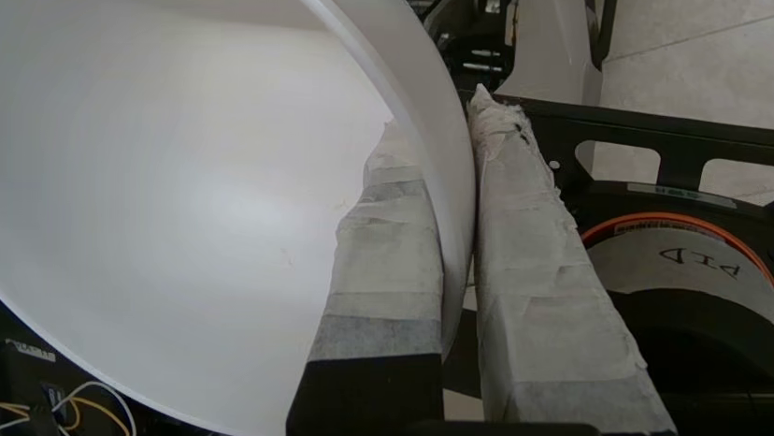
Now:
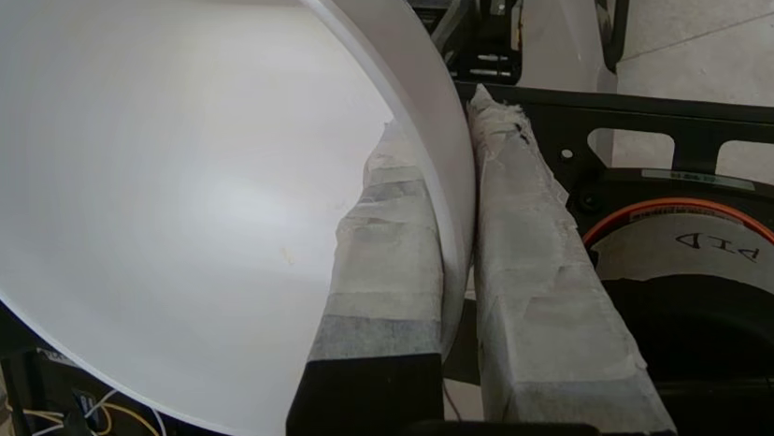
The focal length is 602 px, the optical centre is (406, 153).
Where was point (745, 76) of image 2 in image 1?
[719, 81]
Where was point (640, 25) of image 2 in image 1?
[625, 29]
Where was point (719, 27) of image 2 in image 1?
[697, 34]
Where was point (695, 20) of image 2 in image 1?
[675, 26]
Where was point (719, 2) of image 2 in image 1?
[698, 11]
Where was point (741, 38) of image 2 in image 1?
[717, 46]
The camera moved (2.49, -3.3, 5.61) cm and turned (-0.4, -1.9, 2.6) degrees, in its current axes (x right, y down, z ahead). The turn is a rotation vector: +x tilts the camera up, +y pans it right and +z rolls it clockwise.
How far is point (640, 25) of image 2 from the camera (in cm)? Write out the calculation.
Same point in image 1: (625, 29)
Lens distortion: small
Without the rotation = (625, 29) rotated by (0.4, 1.9, -2.6) degrees = (642, 13)
Shift in y = 13 − 25 = -12 px
Pixels from centre = 13 − 153 = -140 px
Depth = (focal length × move down − pixels from centre × move ahead) / shift = (602 × (-3.3) − (-140) × 5.61) / (-12) = (-1986.6 − (-785.4)) / (-12) = -1201.2 / (-12) = 100.1 cm
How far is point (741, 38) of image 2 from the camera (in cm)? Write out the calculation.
Same point in image 1: (717, 46)
Lens distortion: small
Without the rotation = (717, 46) rotated by (0.4, 1.9, -2.6) degrees = (738, 25)
Shift in y = 25 − 38 = -13 px
Pixels from centre = 25 − 153 = -128 px
Depth = (focal length × move down − pixels from centre × move ahead) / shift = (602 × (-3.3) − (-128) × 5.61) / (-13) = (-1986.6 − (-718.08)) / (-13) = -1268.52 / (-13) = 97.6 cm
